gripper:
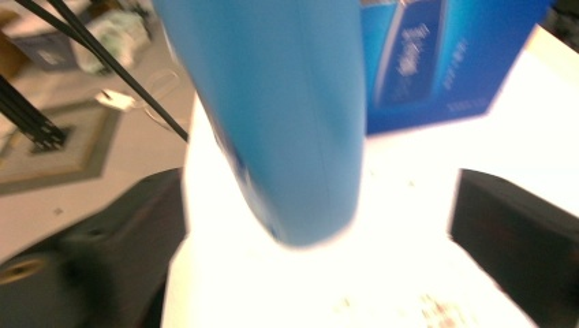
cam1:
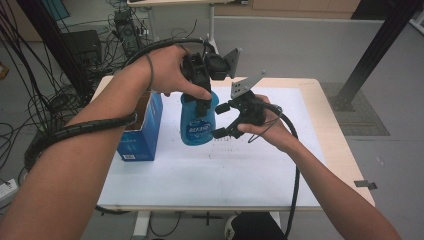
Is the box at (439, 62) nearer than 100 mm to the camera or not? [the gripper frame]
no
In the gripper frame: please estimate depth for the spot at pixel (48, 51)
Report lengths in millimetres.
The distance between the lens and the spot at pixel (48, 51) is 1947 mm.
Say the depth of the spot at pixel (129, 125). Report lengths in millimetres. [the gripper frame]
The camera sees the spot at pixel (129, 125) at a depth of 1572 mm.
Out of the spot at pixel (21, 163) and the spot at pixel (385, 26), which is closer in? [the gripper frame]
Between the spot at pixel (21, 163) and the spot at pixel (385, 26), the one more in the foreground is the spot at pixel (385, 26).
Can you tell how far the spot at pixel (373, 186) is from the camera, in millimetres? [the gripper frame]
Looking through the camera, the spot at pixel (373, 186) is about 324 mm away.
